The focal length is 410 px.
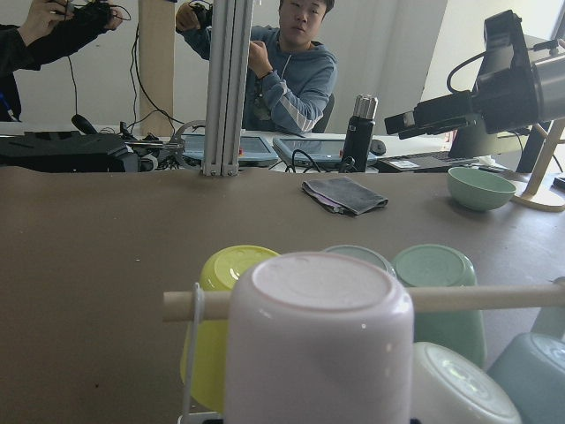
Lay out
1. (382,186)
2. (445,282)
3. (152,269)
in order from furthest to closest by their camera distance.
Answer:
1. (382,186)
2. (152,269)
3. (445,282)

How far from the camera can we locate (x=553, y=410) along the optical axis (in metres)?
0.193

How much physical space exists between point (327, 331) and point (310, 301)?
0.011 metres

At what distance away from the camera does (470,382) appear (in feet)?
0.596

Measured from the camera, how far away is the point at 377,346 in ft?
0.406

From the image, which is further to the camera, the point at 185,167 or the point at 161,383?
the point at 185,167

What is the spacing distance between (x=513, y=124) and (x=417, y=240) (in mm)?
247

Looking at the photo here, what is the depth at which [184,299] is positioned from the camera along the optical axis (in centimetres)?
18.2

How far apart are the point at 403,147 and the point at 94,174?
119.1 cm

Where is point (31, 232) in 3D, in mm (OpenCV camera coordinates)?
(-326, 24, 530)

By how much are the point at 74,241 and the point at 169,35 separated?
0.889m

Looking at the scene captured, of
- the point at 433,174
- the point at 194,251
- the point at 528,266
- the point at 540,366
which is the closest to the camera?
the point at 540,366

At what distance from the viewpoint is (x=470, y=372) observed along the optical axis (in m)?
0.190

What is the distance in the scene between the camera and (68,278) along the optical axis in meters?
0.459

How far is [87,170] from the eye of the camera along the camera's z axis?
771 millimetres

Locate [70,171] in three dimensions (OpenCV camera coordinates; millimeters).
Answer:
(-392, -79, 756)

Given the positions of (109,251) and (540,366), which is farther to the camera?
(109,251)

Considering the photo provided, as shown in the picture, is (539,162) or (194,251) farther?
(539,162)

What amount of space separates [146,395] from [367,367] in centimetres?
27.6

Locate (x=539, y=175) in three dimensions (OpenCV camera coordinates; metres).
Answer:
(0.579, -0.088, 0.923)

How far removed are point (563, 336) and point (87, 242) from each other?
1.670 feet

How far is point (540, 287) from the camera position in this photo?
9.63 inches

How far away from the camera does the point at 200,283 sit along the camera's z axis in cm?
23.1
